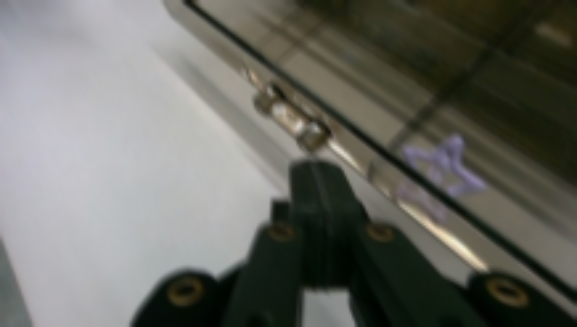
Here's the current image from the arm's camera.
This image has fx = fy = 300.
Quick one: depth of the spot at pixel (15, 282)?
Roughly 5.3 inches.

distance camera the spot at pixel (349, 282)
Roughly 3.0 inches.

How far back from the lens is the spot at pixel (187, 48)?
Roughly 7.8 inches.

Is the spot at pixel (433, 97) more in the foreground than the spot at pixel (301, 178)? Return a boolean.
False

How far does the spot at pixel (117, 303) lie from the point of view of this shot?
Roughly 5.0 inches.

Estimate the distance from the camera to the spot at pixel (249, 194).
Roughly 5.8 inches.

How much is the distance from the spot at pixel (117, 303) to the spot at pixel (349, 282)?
Roughly 4.2 inches.

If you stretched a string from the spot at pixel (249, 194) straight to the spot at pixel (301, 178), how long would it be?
Roughly 2.4 inches.

